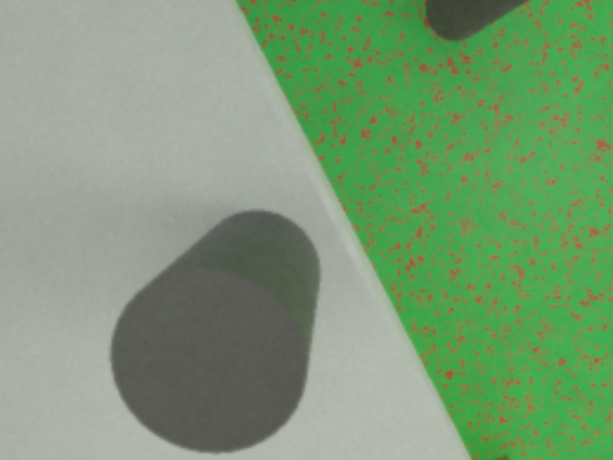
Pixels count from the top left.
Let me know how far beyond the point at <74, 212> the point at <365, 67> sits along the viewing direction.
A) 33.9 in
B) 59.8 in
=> A)
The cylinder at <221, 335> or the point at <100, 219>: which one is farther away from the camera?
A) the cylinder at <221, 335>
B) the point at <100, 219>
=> B)
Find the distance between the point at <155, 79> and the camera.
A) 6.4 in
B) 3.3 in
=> A)
